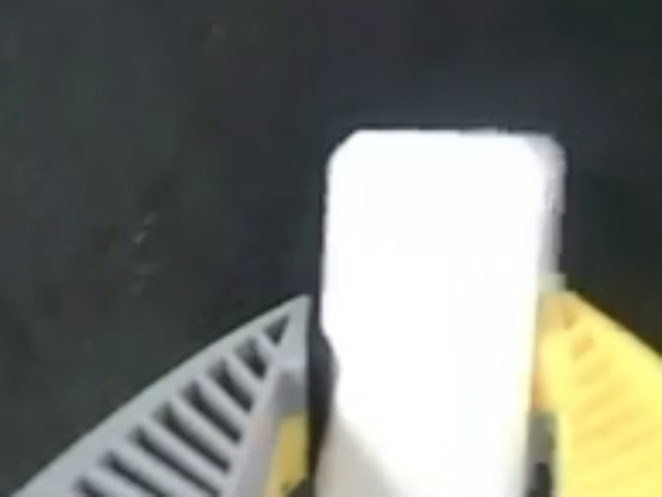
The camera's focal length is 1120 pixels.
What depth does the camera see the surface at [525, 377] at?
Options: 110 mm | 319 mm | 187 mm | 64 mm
110 mm
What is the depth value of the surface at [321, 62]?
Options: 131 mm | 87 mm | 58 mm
131 mm
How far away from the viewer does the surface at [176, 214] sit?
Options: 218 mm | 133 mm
133 mm
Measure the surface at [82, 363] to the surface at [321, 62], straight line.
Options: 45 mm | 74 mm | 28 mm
45 mm
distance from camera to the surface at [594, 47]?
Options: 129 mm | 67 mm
129 mm
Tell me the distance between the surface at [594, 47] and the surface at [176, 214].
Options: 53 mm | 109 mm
53 mm
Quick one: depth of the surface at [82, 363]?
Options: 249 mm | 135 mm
135 mm
